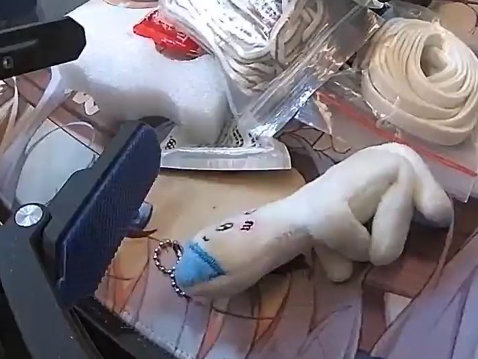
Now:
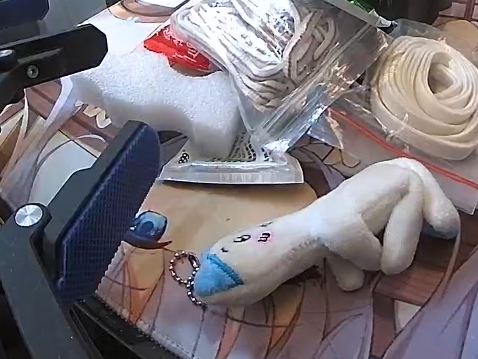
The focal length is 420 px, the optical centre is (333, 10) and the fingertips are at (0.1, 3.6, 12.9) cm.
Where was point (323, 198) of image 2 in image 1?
[309, 186]
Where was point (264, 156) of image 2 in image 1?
[251, 141]
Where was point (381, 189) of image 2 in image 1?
[369, 176]
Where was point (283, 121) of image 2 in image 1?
[271, 105]
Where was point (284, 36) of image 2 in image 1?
[271, 17]
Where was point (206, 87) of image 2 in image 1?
[193, 71]
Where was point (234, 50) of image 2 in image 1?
[221, 33]
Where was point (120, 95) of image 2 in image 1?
[105, 80]
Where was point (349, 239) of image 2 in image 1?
[336, 228]
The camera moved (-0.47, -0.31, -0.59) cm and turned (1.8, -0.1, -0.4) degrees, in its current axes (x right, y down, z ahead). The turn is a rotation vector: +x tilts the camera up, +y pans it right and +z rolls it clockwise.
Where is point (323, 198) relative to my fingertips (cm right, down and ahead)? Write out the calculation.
In image 1: (309, 186)
Lens distortion: large, but it has little effect on this depth
Corrected for the turn = (309, 186) rotated by (-1.8, 0.1, 0.4) degrees = (308, 202)
Disparity in x = 308 - 323 = -15 px
Pixels from centre = 308 - 333 = -25 px
Depth = (focal length × move right - pixels from centre × move ahead) / disparity = (420 × (-0.47) - (-25) × (-0.59)) / (-15) = (-197.4 - 14.75) / (-15) = -212.15 / (-15) = 14.1 cm
Right of the camera ≈ -0.4 cm
Down from the camera ≈ 6.8 cm
Offset = (right, down, depth) - fingertips = (-0.4, 6.8, 14.1) - (0.1, 3.6, 12.9) = (-0.5, 3.2, 1.2) cm
Between the fingers? no
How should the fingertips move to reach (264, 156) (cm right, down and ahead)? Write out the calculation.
In image 1: (251, 141)
Lens distortion: small
Corrected for the turn = (251, 141) rotated by (-1.8, 0.1, 0.4) degrees = (250, 155)
Disparity in x = 250 - 264 = -14 px
Pixels from centre = 250 - 333 = -83 px
Depth = (focal length × move right - pixels from centre × move ahead) / disparity = (420 × (-0.47) - (-83) × (-0.59)) / (-14) = (-197.4 - 48.97) / (-14) = -246.37 / (-14) = 17.6 cm
Right of the camera ≈ -3.1 cm
Down from the camera ≈ 6.4 cm
Offset = (right, down, depth) - fingertips = (-3.1, 6.4, 17.6) - (0.1, 3.6, 12.9) = (-3.2, 2.8, 4.7) cm
Between the fingers? no
